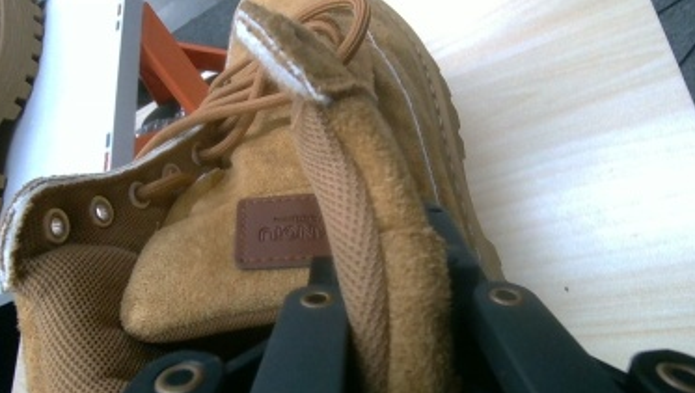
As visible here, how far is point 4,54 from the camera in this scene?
312mm

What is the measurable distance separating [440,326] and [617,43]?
27.6 centimetres

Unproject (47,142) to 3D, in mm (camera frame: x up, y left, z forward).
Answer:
(37, 206, 279)

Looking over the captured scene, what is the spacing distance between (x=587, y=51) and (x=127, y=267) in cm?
29.5

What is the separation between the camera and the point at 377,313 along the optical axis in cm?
6.9

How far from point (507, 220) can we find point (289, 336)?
0.238 m

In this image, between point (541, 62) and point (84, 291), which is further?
point (541, 62)

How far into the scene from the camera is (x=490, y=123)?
29.3 cm

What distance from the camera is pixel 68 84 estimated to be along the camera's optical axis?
0.925 feet

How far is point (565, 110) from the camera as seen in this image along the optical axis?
0.880 ft

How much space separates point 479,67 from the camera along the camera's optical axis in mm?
307

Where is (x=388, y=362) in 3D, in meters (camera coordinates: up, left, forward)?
(-0.028, -0.007, 0.067)

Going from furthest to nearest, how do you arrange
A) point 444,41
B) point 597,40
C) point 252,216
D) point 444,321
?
point 444,41 → point 597,40 → point 252,216 → point 444,321

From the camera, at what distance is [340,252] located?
0.245 feet

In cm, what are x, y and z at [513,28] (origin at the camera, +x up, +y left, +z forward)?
(12.4, -12.3, 30.0)

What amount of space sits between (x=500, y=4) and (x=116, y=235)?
1.009 ft

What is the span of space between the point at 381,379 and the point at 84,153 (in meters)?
0.247

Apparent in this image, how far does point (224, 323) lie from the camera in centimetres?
9.7

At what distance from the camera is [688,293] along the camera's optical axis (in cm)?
21.5

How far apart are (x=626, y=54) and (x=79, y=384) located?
0.318 metres

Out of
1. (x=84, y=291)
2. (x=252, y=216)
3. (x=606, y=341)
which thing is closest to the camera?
(x=84, y=291)

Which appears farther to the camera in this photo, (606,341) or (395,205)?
(606,341)

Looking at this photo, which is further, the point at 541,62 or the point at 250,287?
the point at 541,62
